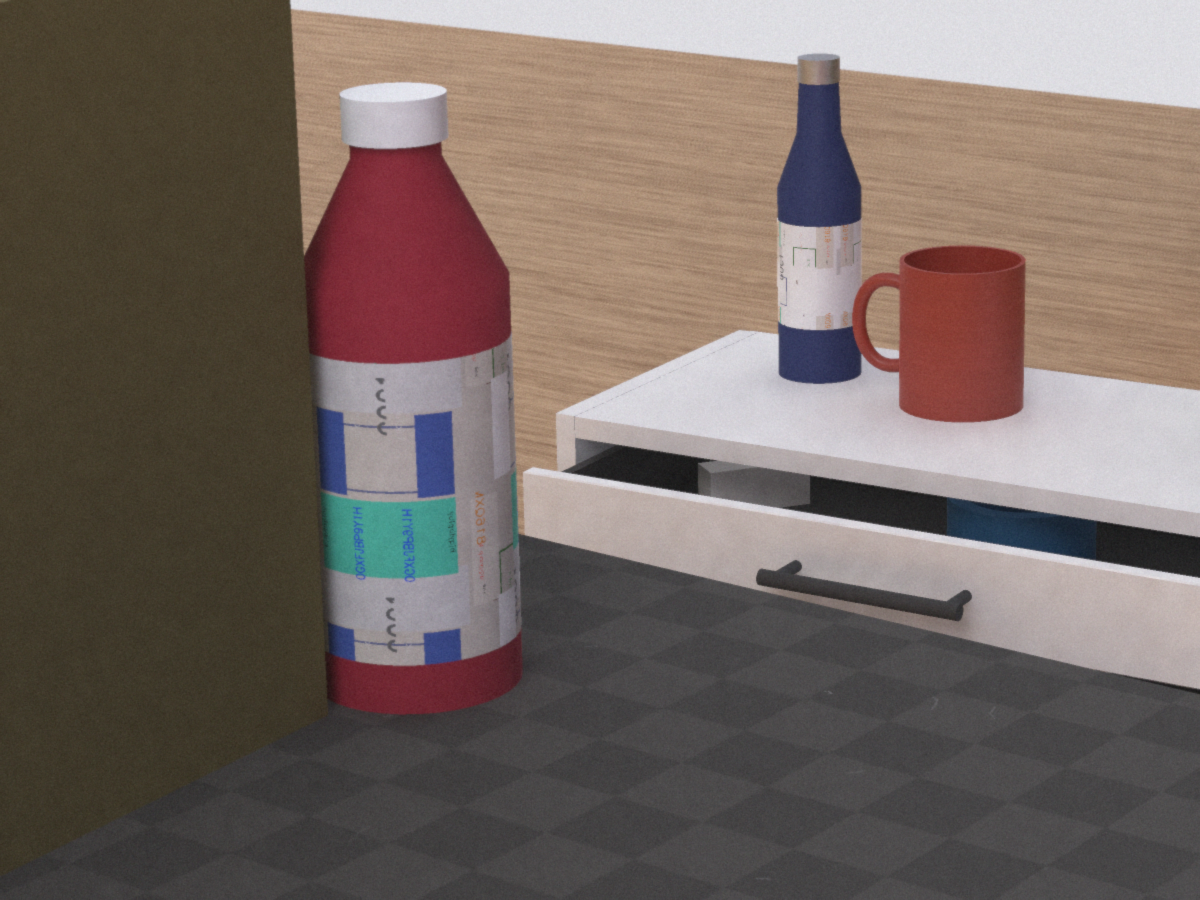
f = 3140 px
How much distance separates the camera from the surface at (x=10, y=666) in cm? 79 centimetres
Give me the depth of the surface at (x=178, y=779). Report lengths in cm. 85 centimetres
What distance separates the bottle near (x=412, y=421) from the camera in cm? 88 centimetres
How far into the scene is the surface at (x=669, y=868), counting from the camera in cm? 80 centimetres
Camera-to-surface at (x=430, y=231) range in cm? 87 centimetres
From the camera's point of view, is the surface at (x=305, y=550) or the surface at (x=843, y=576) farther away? The surface at (x=843, y=576)
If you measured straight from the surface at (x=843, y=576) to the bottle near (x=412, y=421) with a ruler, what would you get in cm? 116 centimetres
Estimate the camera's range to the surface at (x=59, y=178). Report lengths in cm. 78 centimetres
